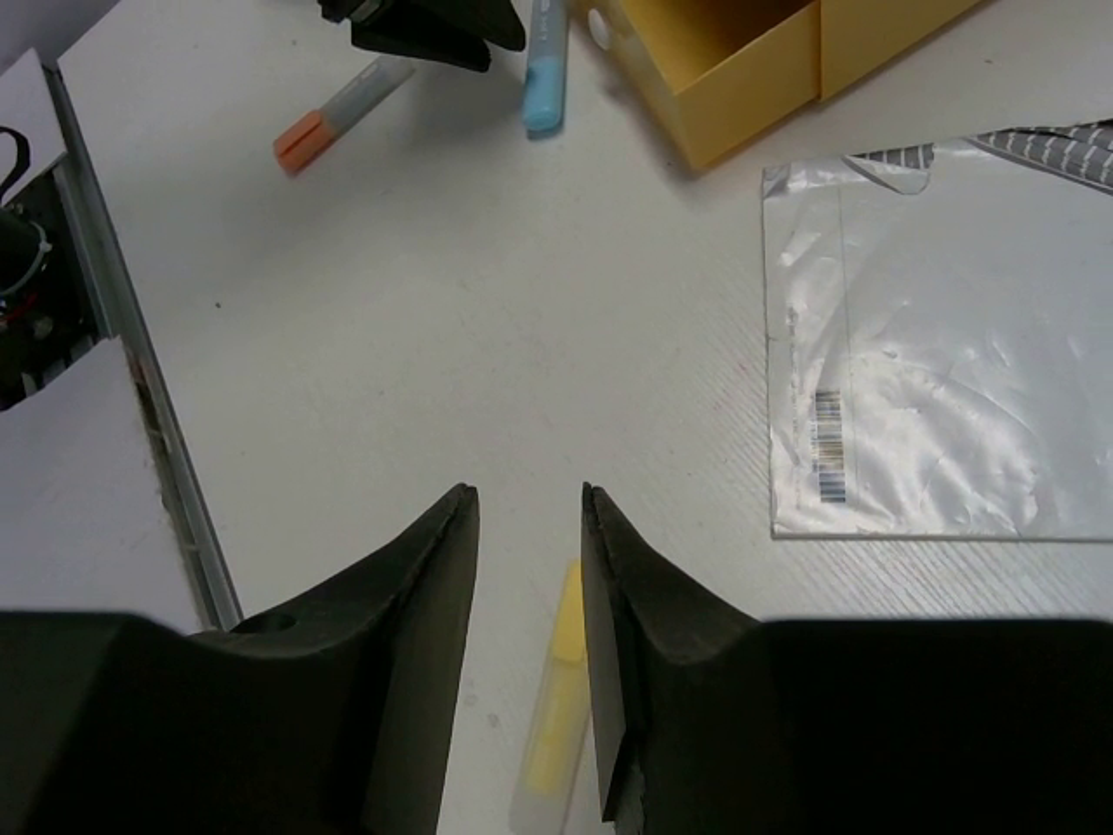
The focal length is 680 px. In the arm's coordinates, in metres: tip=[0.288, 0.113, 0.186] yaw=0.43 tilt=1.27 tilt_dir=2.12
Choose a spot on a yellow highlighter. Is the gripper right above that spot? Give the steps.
Yellow highlighter: pixel (562, 708)
Spot straight below the gripper: (673, 596)
Gap right in the picture ≈ -0.048 m
Gap up in the picture ≈ -0.047 m
Picture right, in the arm's axes = (cos(yaw), sin(yaw)) = (cos(0.43), sin(0.43)) = (0.909, 0.417)
Picture up, in the arm's axes = (-sin(yaw), cos(yaw)) = (-0.417, 0.909)
Move = gap right · picture right + gap up · picture up = -0.048 · (0.909, 0.417) + (-0.047) · (-0.417, 0.909) = (-0.024, -0.063) m
Target = tip + move = (0.288, 0.113) + (-0.024, -0.063) = (0.264, 0.050) m
Distance to move = √((-0.024)² + (-0.063)²) = 0.067 m
Lined up (within 0.02 m)? 0.067 ≥ 0.02, so no
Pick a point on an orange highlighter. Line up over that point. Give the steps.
Orange highlighter: pixel (319, 129)
Spot straight below the gripper: (673, 596)
Gap right in the picture ≈ -0.229 m
Gap up in the picture ≈ 0.324 m
Picture right, in the arm's axes = (cos(yaw), sin(yaw)) = (cos(0.43), sin(0.43)) = (0.909, 0.417)
Picture up, in the arm's axes = (-sin(yaw), cos(yaw)) = (-0.417, 0.909)
Move = gap right · picture right + gap up · picture up = -0.229 · (0.909, 0.417) + 0.324 · (-0.417, 0.909) = (-0.343, 0.199) m
Target = tip + move = (0.288, 0.113) + (-0.343, 0.199) = (-0.055, 0.312) m
Distance to move = √((-0.343)² + 0.199²) = 0.397 m
Already lined up (within 0.02 m)? 0.397 ≥ 0.02, so no
